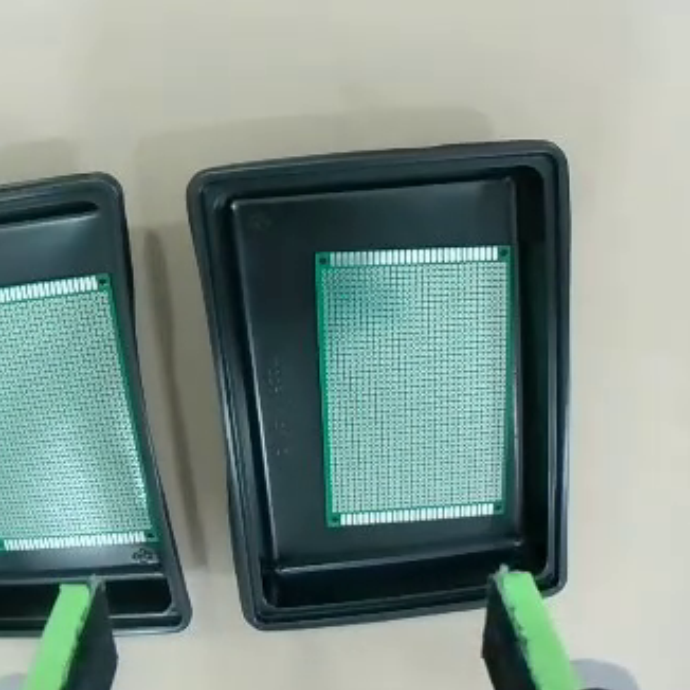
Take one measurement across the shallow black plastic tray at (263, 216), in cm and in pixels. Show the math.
Actual size ≈ 13.3 cm
Edge pixels: (223, 401), (566, 362)
Size in pixels = sqrt((566 - 223)^2 + (401 - 362)^2) = 345 px
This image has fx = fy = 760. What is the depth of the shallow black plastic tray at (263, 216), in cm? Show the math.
Distance = focal length * actual size / size in pixels = 760 * 13.3 / 345 = 29.3 cm
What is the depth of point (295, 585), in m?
0.33
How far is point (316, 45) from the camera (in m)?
0.28
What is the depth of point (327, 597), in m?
0.32
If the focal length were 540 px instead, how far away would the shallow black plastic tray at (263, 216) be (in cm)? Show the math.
Distance = focal length * actual size / size in pixels = 540 * 13.3 / 345 = 20.8 cm
